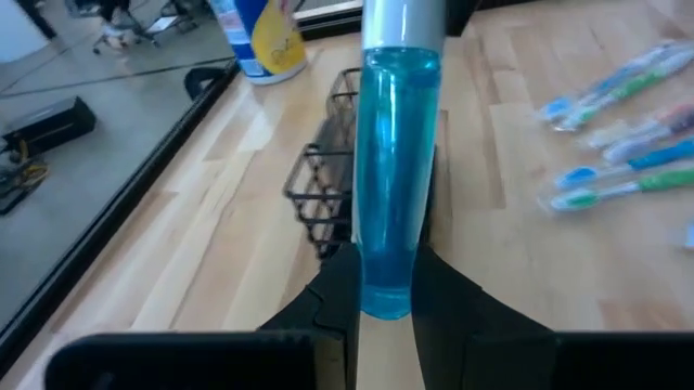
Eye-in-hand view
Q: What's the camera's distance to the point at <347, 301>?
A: 70 mm
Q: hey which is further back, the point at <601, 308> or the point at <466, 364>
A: the point at <601, 308>
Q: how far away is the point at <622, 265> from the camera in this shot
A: 223 mm
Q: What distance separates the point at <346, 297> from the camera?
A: 71 mm
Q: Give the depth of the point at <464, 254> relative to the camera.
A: 257 mm
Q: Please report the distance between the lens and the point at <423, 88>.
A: 92 mm
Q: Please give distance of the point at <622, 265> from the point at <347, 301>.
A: 235 mm
